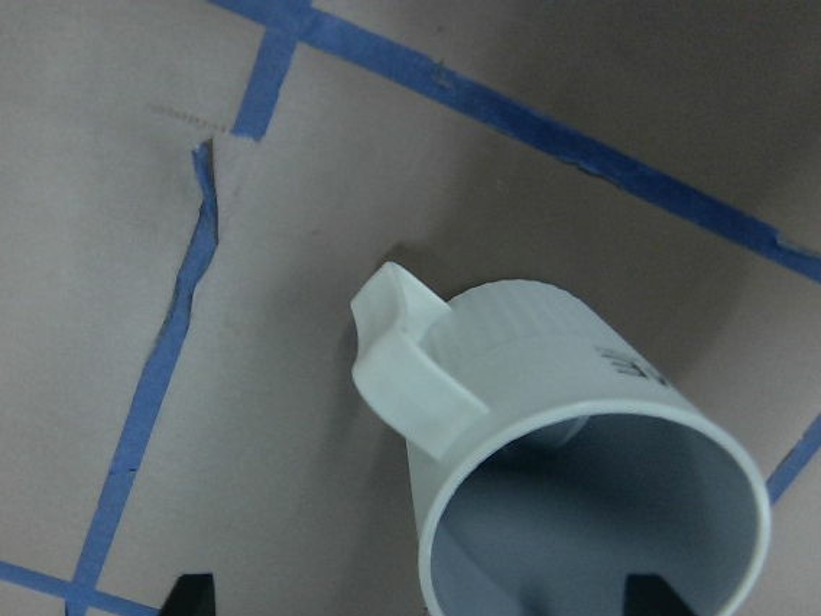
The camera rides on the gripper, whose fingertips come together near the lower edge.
In the wrist camera view, aligning the jaws with the cup at 568,473 takes a move of 0.06 m to the right and 0.00 m up.
Seen from the camera, the cup at 568,473 lies at a depth of 0.24 m.
